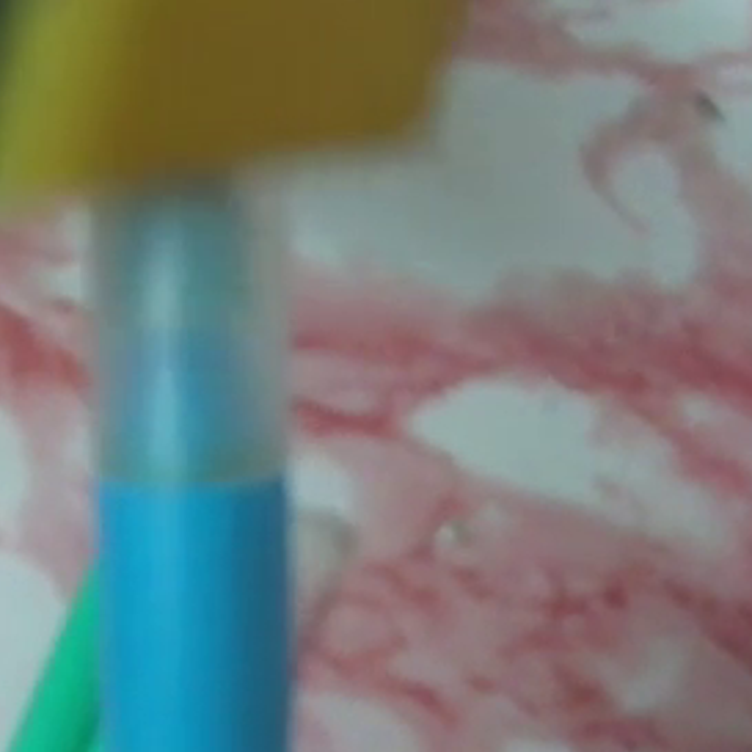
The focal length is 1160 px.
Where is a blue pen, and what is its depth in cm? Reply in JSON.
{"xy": [188, 265], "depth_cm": 7.4}
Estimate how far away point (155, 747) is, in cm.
7.9
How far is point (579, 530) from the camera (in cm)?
21.3
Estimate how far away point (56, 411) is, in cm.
25.4
